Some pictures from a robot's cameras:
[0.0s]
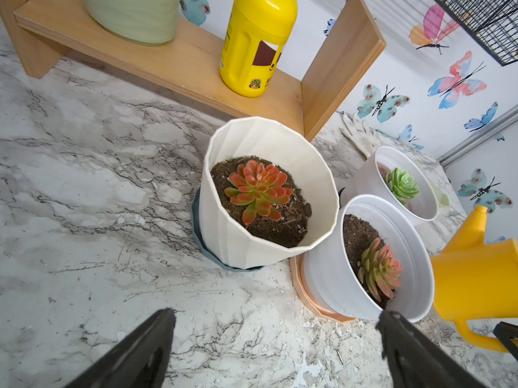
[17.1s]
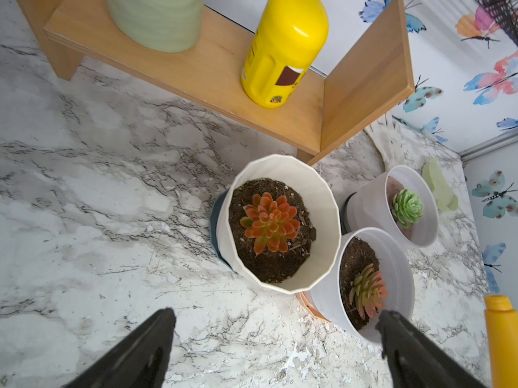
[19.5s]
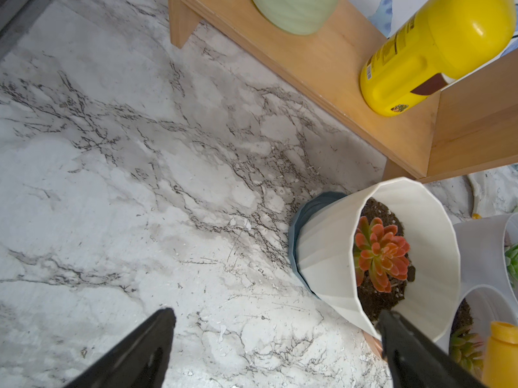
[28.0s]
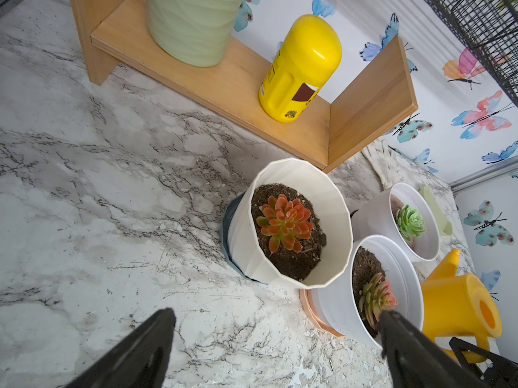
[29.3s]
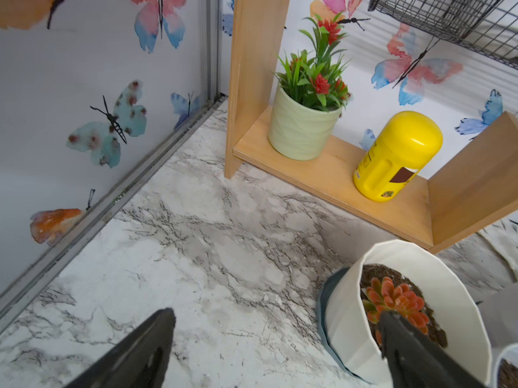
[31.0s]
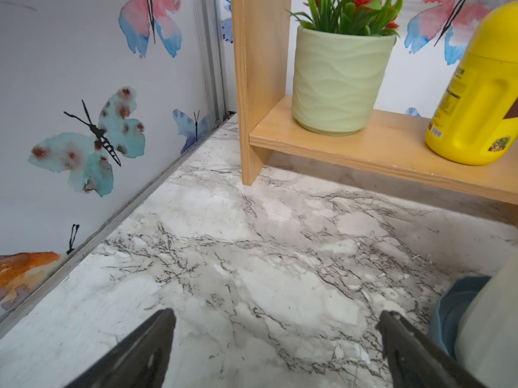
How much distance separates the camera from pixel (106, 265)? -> around 21.9 centimeters
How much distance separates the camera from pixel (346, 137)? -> around 25.0 centimeters
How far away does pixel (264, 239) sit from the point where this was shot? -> around 23.8 centimeters
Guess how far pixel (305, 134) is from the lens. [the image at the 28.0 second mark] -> around 36.0 centimeters
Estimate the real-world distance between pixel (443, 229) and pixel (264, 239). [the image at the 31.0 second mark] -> around 21.7 centimeters
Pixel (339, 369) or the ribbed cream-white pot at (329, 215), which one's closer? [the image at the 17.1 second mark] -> the ribbed cream-white pot at (329, 215)
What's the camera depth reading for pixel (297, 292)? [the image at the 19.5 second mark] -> around 27.2 centimeters
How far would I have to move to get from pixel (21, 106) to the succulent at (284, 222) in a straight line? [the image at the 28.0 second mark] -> around 32.5 centimeters
